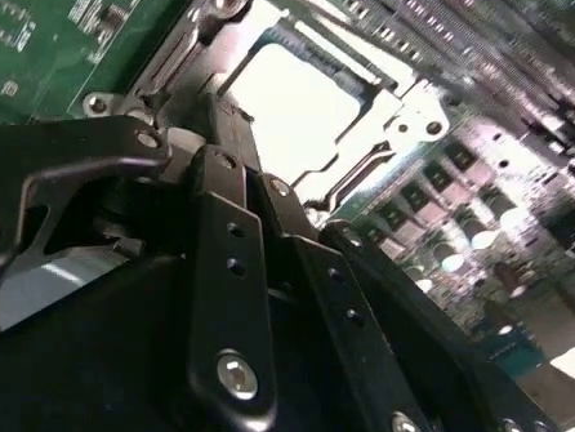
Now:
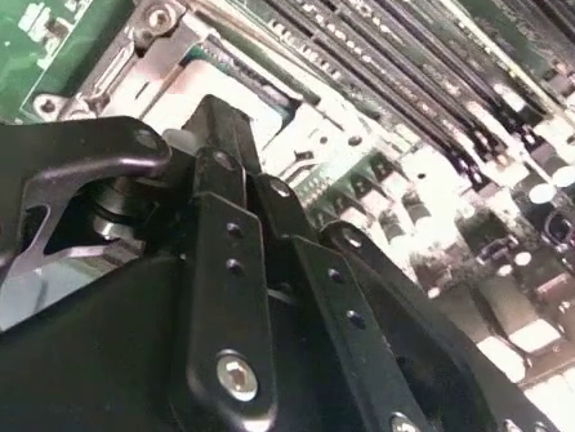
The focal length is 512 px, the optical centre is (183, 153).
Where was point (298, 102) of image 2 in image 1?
[376, 88]
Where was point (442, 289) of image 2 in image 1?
[525, 287]
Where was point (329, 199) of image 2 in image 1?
[403, 193]
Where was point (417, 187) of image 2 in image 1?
[498, 177]
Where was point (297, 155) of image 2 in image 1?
[373, 146]
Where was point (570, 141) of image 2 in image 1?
out of view
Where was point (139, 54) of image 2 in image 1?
[204, 42]
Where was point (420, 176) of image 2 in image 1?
[503, 164]
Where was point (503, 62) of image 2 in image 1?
out of view
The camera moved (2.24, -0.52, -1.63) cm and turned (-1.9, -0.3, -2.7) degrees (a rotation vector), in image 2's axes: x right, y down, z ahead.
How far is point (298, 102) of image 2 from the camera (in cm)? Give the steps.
Match in image 1: (376, 88)
Lens distortion: small
Corrected for the turn = (376, 88) rotated by (1.9, 0.3, 2.7) degrees = (383, 80)
Parallax in x = 383 - 298 = 85 px
Pixels from centre = 383 - 183 = 200 px
Depth = (focal length * move right - pixels from centre * move ahead) / parallax = (512 * 2.24 - 200 * (-1.63)) / 85 = (1146.88 - (-326)) / 85 = 1472.88 / 85 = 17.3 cm
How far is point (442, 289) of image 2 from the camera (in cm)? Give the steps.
Match in image 1: (525, 287)
Lens distortion: small
Corrected for the turn = (525, 287) rotated by (1.9, 0.3, 2.7) degrees = (520, 285)
Parallax in x = 520 - 442 = 78 px
Pixels from centre = 520 - 183 = 337 px
Depth = (focal length * move right - pixels from centre * move ahead) / parallax = (512 * 2.24 - 337 * (-1.63)) / 78 = (1146.88 - (-549.31)) / 78 = 1696.19 / 78 = 21.7 cm
